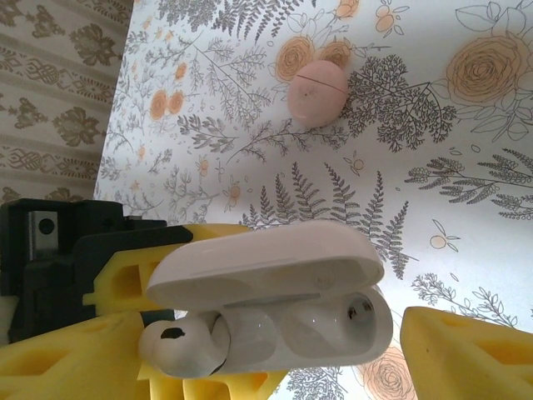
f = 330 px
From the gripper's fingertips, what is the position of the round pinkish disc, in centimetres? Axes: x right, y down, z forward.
[3.3, -11.4, 14.3]
